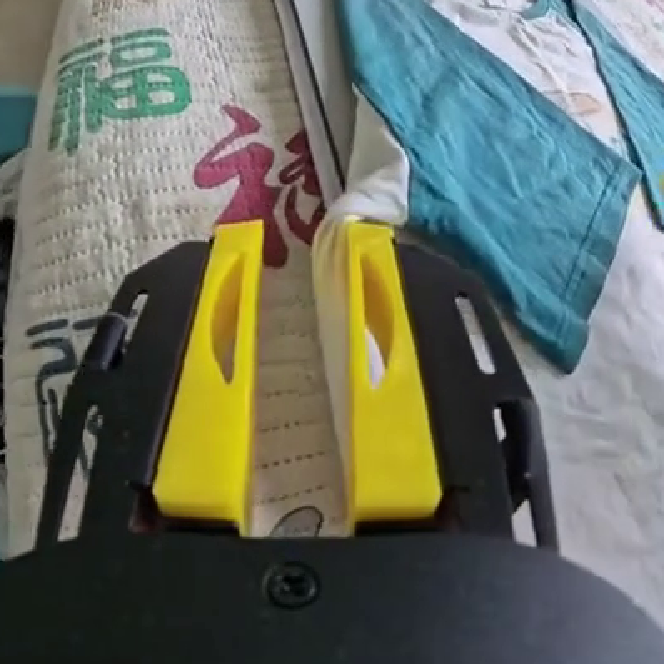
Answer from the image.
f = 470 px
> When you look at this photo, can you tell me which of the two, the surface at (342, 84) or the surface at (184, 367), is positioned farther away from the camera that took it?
The surface at (342, 84)
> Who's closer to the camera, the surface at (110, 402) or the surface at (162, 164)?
The surface at (110, 402)
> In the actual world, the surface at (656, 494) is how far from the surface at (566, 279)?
12.3 cm
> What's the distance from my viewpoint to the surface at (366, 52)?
25.2 cm
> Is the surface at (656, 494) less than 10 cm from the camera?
No
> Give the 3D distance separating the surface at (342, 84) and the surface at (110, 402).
24.0 cm
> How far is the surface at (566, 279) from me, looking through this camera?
23.9 cm
